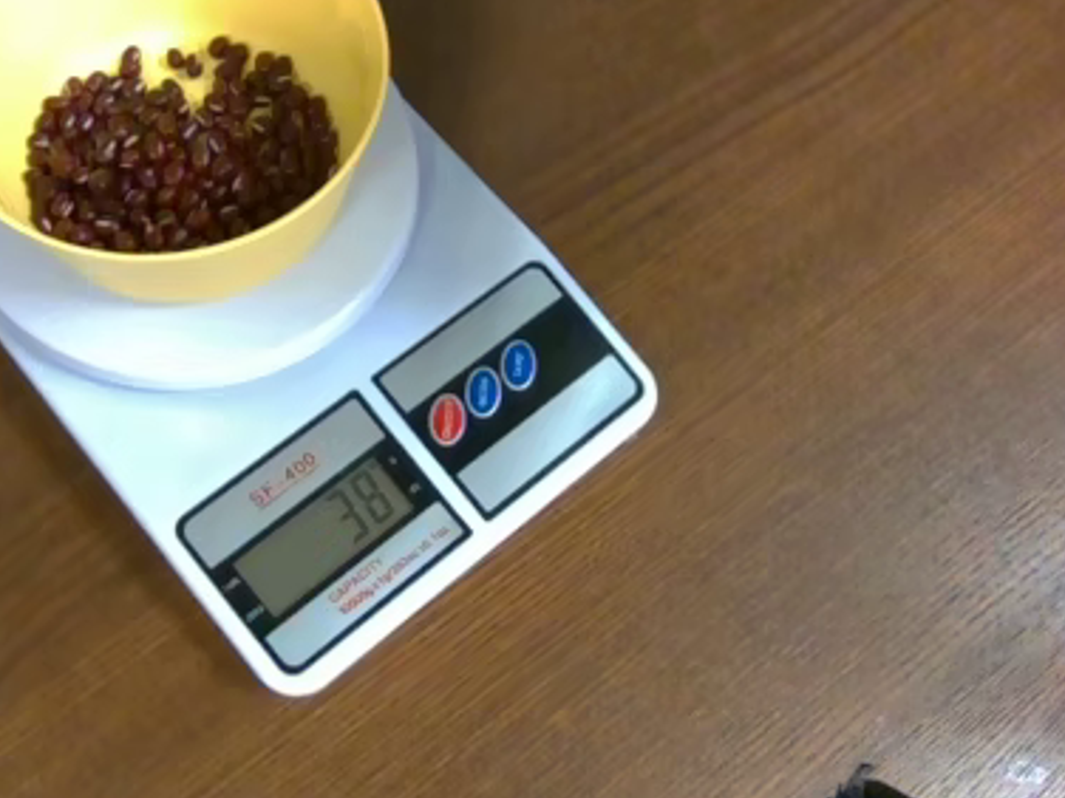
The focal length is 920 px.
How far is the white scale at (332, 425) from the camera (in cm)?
29.2
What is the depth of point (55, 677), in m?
0.27
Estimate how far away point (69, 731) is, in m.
0.27
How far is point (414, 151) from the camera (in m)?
0.29
